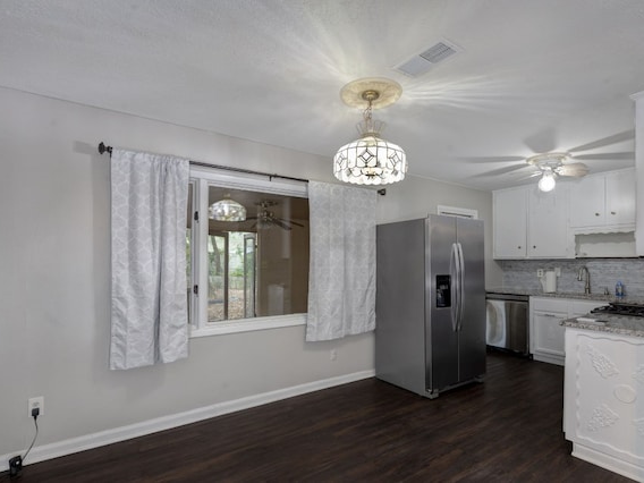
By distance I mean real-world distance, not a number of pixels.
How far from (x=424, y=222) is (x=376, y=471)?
2.22 metres

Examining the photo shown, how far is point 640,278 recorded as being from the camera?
4509mm

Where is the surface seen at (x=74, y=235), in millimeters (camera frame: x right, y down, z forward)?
(-1787, -44, 2642)

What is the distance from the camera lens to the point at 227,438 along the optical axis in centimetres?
281

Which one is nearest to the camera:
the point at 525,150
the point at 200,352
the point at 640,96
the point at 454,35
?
the point at 454,35

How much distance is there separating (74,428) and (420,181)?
4340mm

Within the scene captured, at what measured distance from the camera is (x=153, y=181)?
287 cm

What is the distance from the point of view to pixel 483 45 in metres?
1.90

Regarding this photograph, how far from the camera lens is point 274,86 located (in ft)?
7.79

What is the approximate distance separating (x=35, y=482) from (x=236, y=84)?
9.06 feet

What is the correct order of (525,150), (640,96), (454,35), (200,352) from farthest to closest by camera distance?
1. (525,150)
2. (200,352)
3. (640,96)
4. (454,35)

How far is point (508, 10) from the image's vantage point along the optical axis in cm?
163

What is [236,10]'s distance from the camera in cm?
165

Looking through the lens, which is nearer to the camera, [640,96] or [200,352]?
[640,96]

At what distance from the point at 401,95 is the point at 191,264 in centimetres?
217

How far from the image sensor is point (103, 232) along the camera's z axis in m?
2.74

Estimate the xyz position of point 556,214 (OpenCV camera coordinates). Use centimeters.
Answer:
(320, -36, 503)

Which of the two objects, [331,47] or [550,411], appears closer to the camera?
[331,47]

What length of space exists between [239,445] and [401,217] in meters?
3.08

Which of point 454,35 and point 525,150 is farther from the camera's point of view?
point 525,150

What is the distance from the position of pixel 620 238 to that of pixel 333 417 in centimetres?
418

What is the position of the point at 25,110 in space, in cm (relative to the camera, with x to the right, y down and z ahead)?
(-202, -89, 249)

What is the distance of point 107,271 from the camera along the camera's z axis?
275 cm
